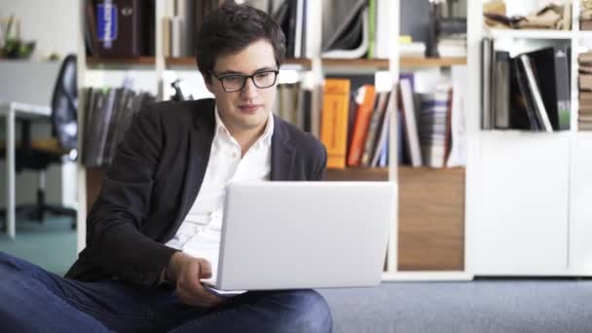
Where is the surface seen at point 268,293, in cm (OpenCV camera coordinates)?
(-5, 23, 121)

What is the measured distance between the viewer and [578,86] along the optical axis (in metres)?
2.72

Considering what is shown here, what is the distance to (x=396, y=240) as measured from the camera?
2699mm

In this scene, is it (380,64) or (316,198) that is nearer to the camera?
(316,198)

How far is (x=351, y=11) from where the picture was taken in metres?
2.65

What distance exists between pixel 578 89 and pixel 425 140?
0.67 meters

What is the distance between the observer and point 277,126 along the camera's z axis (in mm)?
1438

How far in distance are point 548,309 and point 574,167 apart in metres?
0.79

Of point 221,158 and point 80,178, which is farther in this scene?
point 80,178

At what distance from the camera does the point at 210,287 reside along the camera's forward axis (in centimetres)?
116

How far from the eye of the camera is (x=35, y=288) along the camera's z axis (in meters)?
1.11

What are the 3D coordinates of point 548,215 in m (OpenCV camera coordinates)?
(1.02, 0.20, 2.72)

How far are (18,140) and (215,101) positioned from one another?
11.9 feet

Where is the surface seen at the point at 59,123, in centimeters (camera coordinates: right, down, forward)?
(-149, -27, 425)

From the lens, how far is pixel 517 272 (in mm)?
2711

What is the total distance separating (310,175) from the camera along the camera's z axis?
143cm

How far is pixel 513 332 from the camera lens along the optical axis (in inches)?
72.5

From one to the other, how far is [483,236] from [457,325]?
34.3 inches

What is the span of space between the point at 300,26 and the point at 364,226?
1648 millimetres

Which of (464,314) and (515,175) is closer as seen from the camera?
(464,314)

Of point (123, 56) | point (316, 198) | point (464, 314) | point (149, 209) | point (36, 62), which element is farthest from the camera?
point (36, 62)

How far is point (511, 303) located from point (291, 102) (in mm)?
1112

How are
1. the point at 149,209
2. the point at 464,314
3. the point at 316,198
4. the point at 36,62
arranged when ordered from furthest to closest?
the point at 36,62, the point at 464,314, the point at 149,209, the point at 316,198
